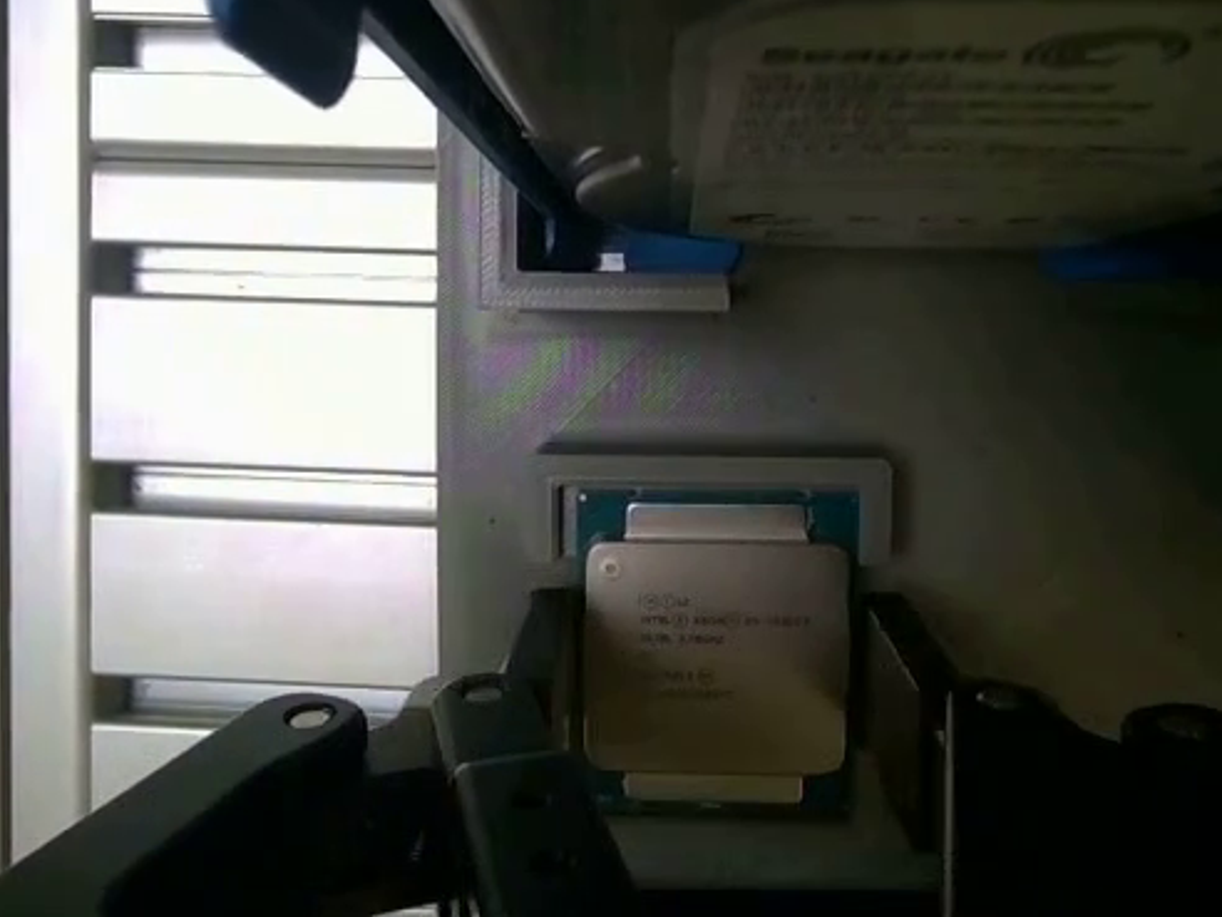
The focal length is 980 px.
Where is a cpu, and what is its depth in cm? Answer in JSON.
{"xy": [719, 652], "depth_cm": 15.1}
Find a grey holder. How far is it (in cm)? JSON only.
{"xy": [716, 473], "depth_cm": 15.7}
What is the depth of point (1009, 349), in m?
0.163
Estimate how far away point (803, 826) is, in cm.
15.9
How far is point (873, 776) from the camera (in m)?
0.157
